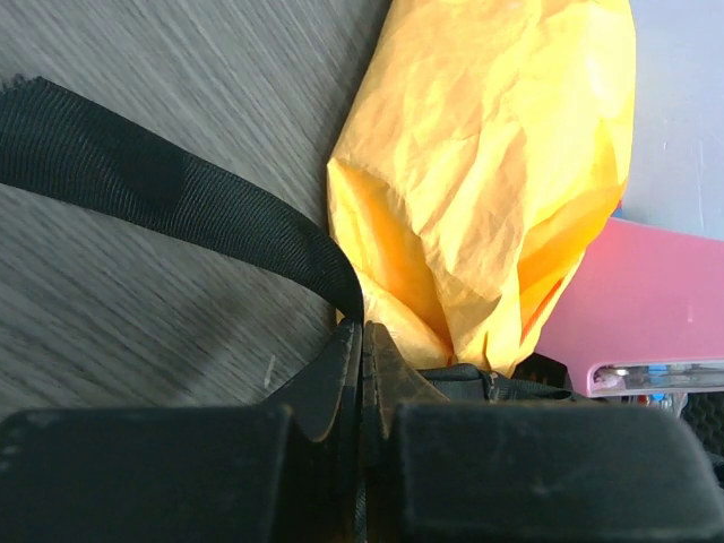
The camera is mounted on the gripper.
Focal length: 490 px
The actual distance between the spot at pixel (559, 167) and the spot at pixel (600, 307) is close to 9.6 centimeters.
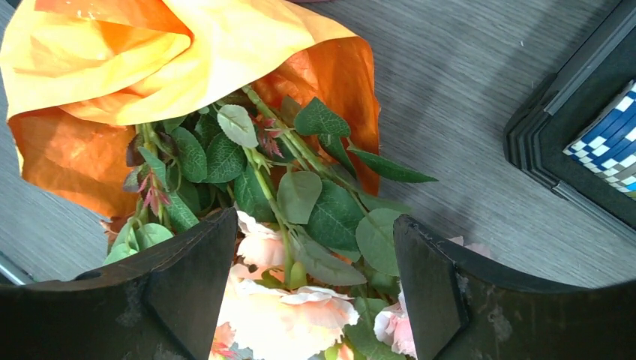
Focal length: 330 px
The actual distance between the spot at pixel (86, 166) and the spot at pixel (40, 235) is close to 19.0 centimeters.
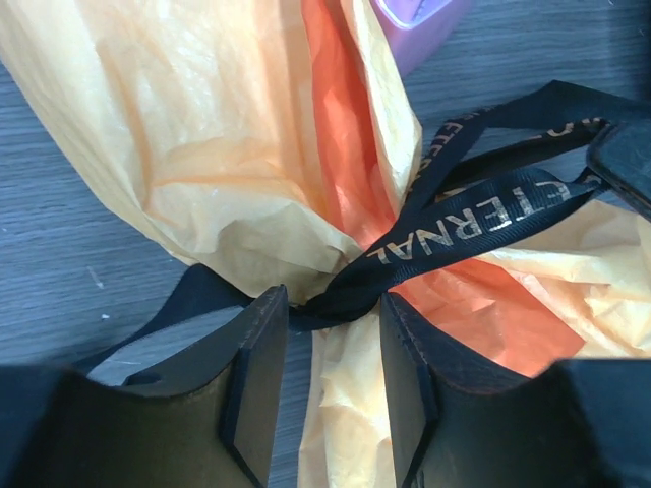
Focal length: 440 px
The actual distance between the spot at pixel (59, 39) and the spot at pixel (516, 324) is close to 17.0 centimeters.
